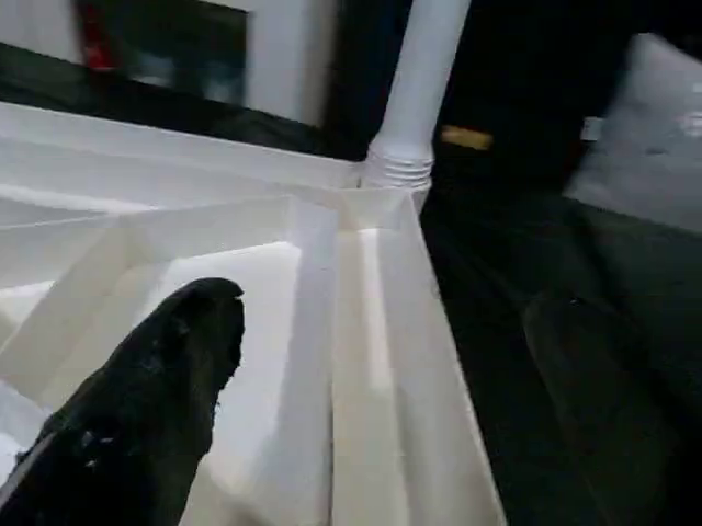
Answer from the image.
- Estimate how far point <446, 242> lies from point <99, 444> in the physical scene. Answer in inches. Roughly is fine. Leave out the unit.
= 13
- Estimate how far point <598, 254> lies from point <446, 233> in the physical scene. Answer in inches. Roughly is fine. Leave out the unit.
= 6
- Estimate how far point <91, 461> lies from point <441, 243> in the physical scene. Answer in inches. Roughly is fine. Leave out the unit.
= 13
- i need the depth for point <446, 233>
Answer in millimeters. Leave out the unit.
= 367
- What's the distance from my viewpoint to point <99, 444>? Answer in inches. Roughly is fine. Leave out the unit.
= 2
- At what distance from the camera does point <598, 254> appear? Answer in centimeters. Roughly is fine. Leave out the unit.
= 38
